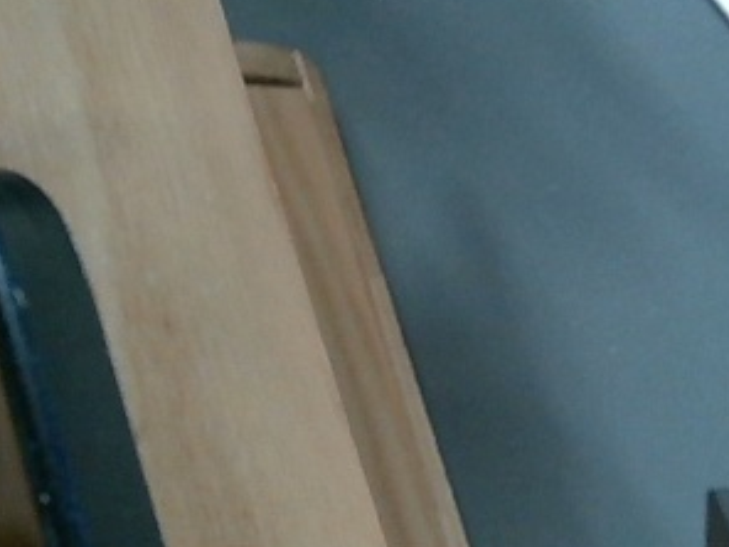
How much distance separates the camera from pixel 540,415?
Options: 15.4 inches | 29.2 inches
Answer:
15.4 inches
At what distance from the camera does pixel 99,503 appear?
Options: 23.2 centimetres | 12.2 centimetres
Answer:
12.2 centimetres
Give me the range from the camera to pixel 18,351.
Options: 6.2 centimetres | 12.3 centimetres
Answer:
12.3 centimetres
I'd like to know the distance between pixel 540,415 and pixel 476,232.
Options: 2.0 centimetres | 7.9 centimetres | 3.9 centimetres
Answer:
7.9 centimetres
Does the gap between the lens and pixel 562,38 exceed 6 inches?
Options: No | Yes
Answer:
Yes
